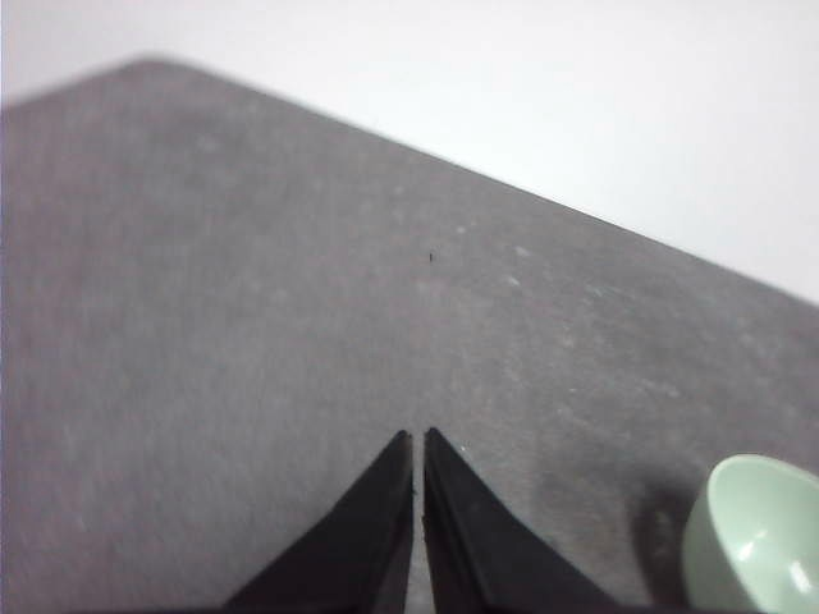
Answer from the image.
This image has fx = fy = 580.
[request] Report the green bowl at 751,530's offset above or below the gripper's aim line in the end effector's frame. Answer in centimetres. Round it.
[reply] 15cm down.
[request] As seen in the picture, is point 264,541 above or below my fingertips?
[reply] Below.
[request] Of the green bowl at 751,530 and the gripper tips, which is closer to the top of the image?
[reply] The gripper tips.
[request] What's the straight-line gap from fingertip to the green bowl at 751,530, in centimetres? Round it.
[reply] Roughly 27cm.
